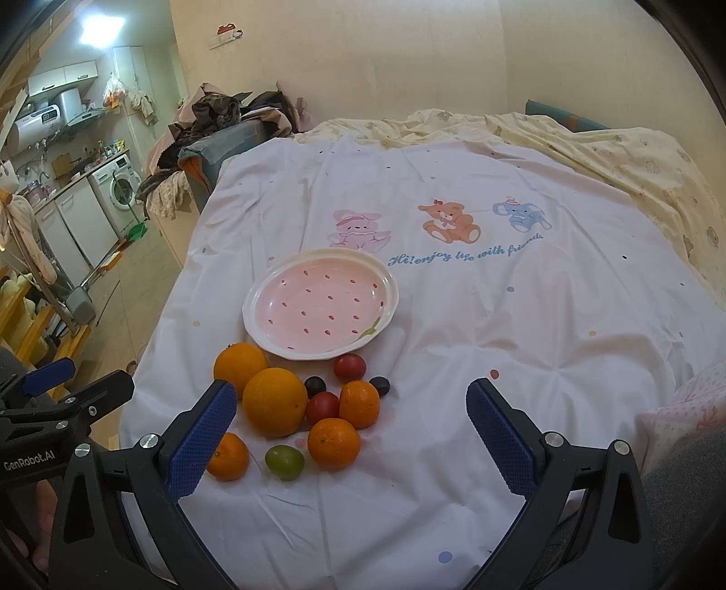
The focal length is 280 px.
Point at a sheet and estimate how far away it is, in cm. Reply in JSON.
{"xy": [499, 341], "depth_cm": 28.6}
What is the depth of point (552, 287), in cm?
31.3
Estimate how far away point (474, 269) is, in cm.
37.8
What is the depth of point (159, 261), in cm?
155.5
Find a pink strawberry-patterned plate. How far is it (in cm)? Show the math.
Position in the image: (254, 322)
Edge pixels: (242, 311), (398, 298)
Size in pixels = √((398 − 242)² + (311 − 298)²) = 157 px
Actual size ≈ 19.9 cm
Depth = focal length × actual size ÷ size in pixels = 280 × 19.9 ÷ 157 = 35.5 cm
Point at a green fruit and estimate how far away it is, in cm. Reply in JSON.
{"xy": [285, 462], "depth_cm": 19.6}
